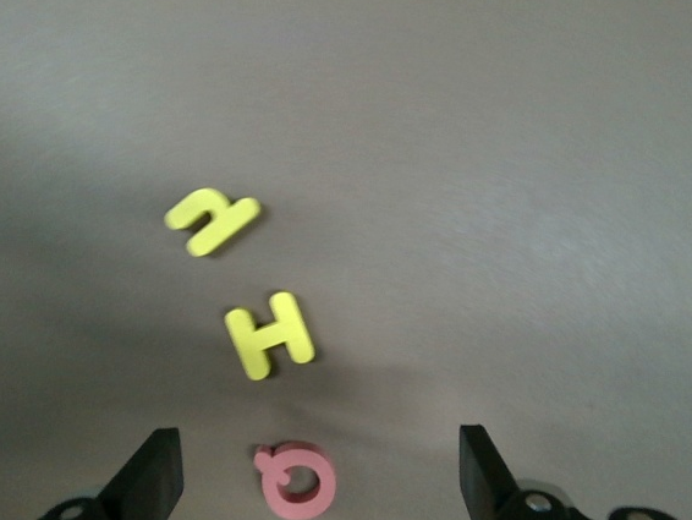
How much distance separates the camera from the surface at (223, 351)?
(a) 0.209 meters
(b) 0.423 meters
(a)
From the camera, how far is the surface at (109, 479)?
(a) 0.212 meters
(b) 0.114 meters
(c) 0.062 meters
(a)
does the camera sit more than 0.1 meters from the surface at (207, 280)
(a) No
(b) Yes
(b)
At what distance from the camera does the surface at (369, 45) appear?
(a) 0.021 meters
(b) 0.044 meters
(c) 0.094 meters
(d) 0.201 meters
(d)
